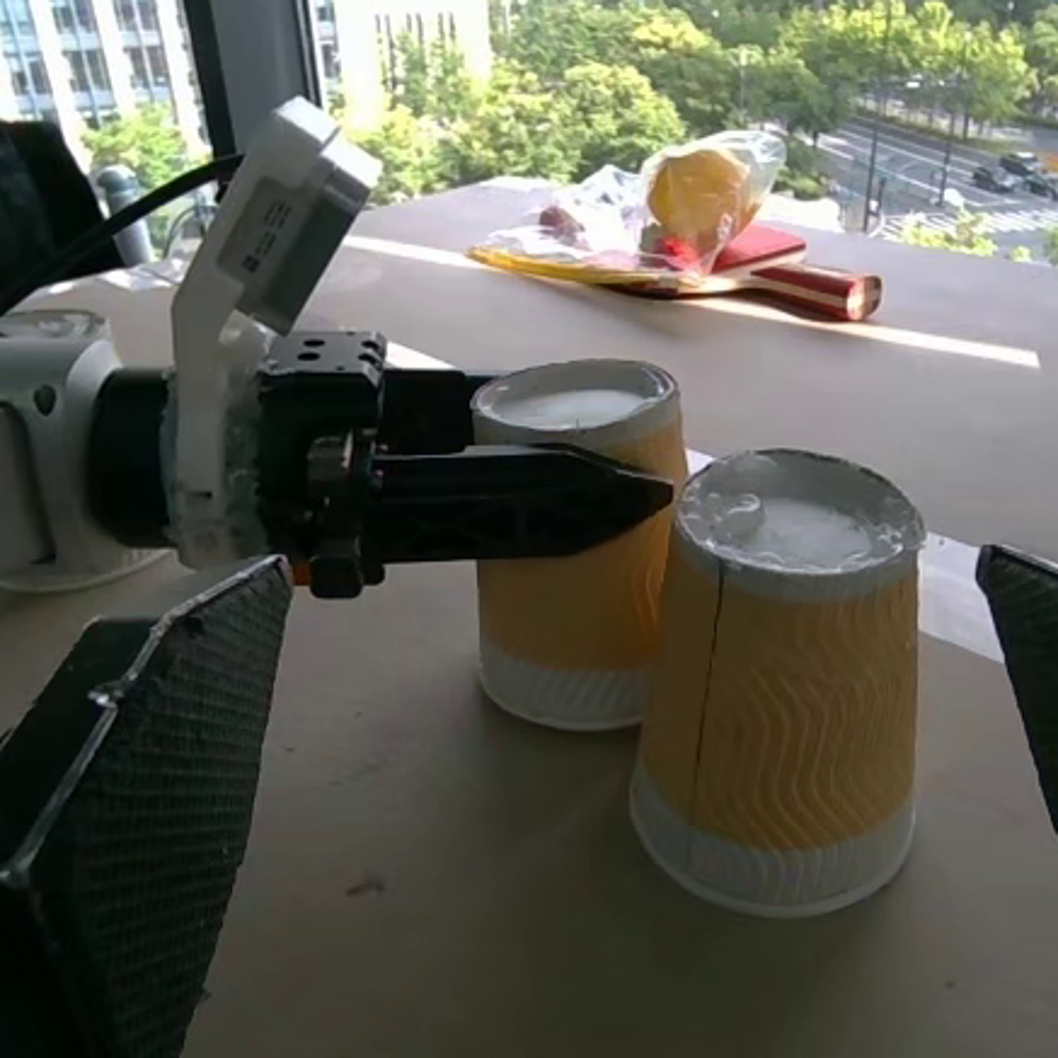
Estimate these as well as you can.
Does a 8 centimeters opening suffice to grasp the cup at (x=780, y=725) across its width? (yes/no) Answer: Yes
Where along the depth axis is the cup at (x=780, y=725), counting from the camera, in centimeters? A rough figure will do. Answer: It's 20 centimeters away.
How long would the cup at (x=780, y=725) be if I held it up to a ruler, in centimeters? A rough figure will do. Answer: It measures roughly 10 centimeters.
